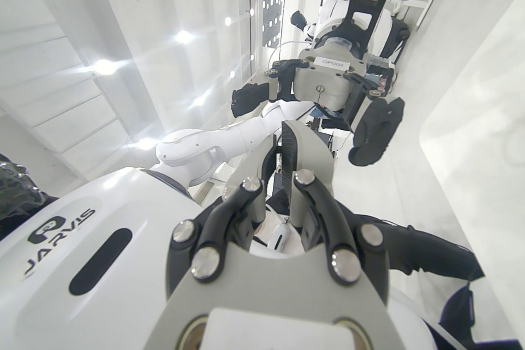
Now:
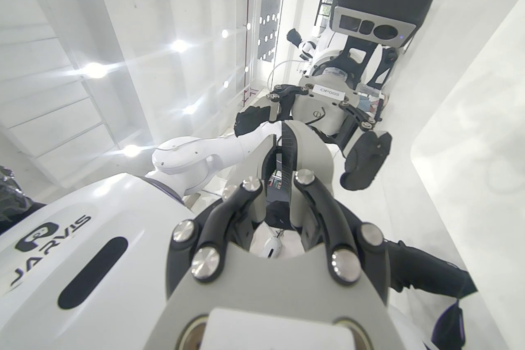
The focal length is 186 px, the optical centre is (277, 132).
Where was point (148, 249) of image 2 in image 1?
[152, 239]
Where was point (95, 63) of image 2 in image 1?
[104, 59]
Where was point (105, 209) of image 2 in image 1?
[109, 202]
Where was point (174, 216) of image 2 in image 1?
[177, 208]
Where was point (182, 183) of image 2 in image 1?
[186, 175]
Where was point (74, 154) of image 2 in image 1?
[94, 149]
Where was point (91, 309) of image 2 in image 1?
[100, 295]
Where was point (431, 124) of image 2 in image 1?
[442, 106]
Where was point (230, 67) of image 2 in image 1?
[235, 56]
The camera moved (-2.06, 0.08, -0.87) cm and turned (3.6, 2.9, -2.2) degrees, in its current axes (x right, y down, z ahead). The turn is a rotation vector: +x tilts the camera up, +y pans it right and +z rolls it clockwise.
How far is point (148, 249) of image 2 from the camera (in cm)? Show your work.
In image 1: (152, 239)
Lens distortion: small
Corrected for the turn = (152, 239) rotated by (-3.6, -2.9, 2.2) degrees = (128, 254)
Parallax in x = 128 − 148 = -20 px
Pixels from centre = 128 − 277 = -149 px
Depth = (focal length × move right − pixels from centre × move ahead) / parallax = (186 × (-2.06) − (-149) × (-0.87)) / (-20) = (-383.16 − 129.63) / (-20) = -512.79 / (-20) = 25.6 cm
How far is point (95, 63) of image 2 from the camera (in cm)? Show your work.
In image 1: (104, 59)
Lens distortion: small
Corrected for the turn = (104, 59) rotated by (-3.6, -2.9, 2.2) degrees = (93, 62)
Parallax in x = 93 − 95 = -2 px, too small to triangulate
Depth ≈ 324.1 cm
